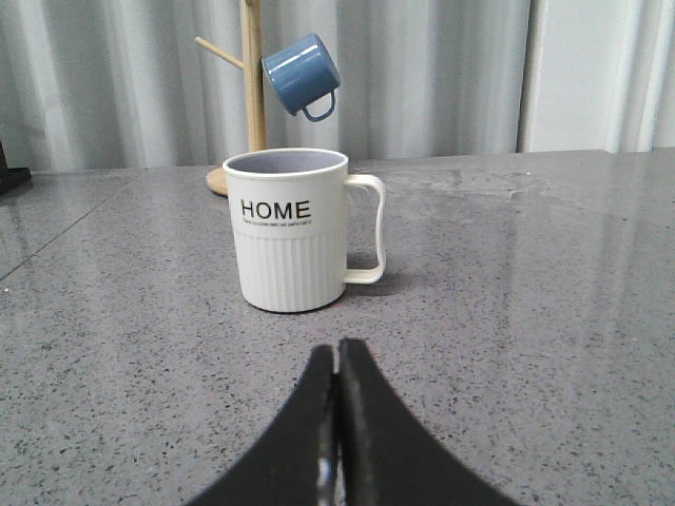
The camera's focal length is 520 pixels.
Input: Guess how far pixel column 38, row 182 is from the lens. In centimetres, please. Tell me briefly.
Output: The camera sees pixel column 38, row 182 at a depth of 69 cm.
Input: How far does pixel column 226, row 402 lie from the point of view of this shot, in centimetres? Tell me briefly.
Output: Pixel column 226, row 402 lies at roughly 27 cm from the camera.
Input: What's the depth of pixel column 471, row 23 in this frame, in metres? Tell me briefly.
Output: In camera coordinates, pixel column 471, row 23 has a depth of 0.74 m.
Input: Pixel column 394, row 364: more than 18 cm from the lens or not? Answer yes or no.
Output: Yes
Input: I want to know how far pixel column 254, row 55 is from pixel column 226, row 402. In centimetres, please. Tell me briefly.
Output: Measured in 3D, the distance from pixel column 254, row 55 to pixel column 226, row 402 is 44 cm.
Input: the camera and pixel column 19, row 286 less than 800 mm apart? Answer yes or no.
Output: Yes
